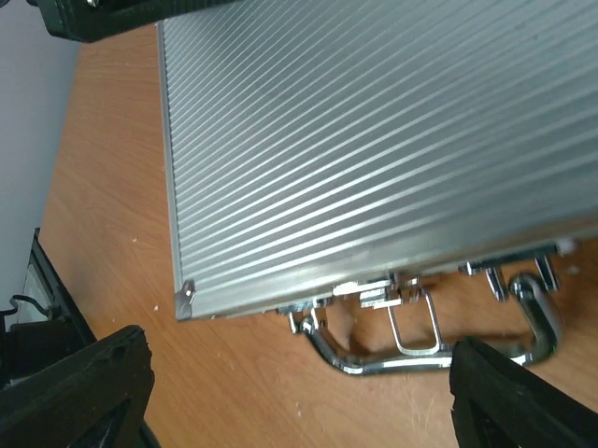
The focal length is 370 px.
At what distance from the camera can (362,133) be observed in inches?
4.87

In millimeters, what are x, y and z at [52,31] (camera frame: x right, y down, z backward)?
(-113, -88, -166)

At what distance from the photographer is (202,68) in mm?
196

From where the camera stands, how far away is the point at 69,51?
60.3 cm

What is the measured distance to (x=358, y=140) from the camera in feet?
0.408

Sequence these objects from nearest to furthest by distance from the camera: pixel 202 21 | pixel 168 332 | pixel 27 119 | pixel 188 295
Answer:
pixel 188 295 < pixel 202 21 < pixel 168 332 < pixel 27 119

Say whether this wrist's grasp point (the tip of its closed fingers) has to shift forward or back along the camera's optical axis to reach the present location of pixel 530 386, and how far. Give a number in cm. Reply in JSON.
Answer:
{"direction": "back", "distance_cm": 3.0}

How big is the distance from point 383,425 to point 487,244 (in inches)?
4.72

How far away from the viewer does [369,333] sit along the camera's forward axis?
18.2 centimetres

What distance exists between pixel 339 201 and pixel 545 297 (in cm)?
7.1

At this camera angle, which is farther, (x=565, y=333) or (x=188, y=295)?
(x=188, y=295)

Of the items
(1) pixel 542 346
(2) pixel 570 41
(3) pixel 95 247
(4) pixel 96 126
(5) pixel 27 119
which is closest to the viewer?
(2) pixel 570 41

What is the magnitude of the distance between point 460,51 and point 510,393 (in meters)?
0.089

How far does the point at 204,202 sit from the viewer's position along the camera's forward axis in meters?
0.182

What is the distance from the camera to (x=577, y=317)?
0.127 m

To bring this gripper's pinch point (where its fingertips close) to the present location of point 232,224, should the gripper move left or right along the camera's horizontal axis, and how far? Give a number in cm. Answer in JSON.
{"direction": "left", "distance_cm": 3.1}

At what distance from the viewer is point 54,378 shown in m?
0.062

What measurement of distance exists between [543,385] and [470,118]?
68 millimetres

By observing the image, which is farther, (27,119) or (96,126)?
(27,119)

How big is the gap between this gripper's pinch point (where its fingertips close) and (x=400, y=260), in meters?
0.038

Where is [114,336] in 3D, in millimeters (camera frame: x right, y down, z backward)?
(-41, 25, -81)

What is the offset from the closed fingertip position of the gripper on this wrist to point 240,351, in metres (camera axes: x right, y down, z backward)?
(-0.041, 0.055, -0.152)

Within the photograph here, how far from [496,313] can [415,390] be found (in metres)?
0.052

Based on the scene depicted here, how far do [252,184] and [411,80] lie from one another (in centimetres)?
7.7

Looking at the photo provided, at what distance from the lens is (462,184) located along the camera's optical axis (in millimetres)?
100

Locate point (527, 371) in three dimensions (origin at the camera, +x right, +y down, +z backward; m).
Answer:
(0.045, 0.030, -0.071)

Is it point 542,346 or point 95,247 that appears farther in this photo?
point 95,247
